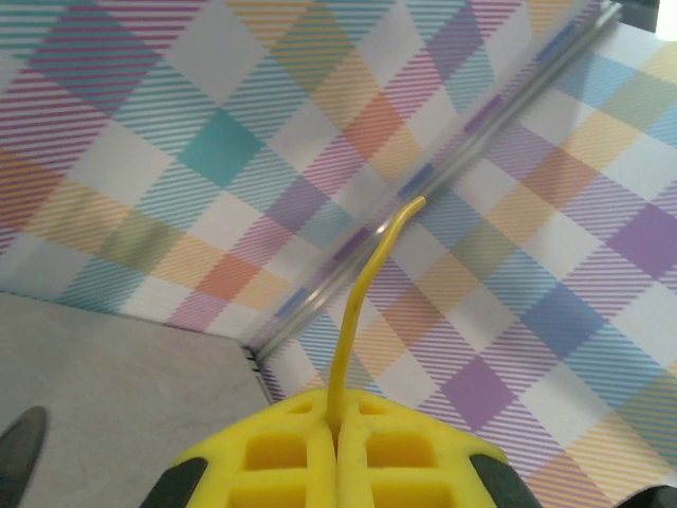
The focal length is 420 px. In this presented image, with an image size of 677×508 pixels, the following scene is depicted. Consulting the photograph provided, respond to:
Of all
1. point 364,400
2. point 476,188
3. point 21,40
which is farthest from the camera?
point 476,188

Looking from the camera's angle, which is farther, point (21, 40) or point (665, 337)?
point (665, 337)

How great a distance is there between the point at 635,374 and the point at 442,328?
0.282 m

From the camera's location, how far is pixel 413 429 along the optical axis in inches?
2.81

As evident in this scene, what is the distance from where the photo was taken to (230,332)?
2.692 feet

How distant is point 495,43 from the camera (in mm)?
680

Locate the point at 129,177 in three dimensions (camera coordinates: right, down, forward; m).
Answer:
(-0.250, -0.096, 0.510)

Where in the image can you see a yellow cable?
(354, 312)

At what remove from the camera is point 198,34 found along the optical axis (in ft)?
1.465

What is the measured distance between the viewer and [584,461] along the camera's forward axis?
0.573 metres

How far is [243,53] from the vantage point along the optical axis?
485mm

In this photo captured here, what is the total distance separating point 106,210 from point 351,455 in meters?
0.548

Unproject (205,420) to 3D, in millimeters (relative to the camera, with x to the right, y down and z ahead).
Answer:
(-184, 240, 601)

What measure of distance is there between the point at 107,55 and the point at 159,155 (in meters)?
0.124

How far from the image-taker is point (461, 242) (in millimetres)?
770

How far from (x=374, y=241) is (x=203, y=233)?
1.143ft

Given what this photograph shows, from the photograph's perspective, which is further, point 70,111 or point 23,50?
point 70,111

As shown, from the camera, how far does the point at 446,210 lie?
2.643ft
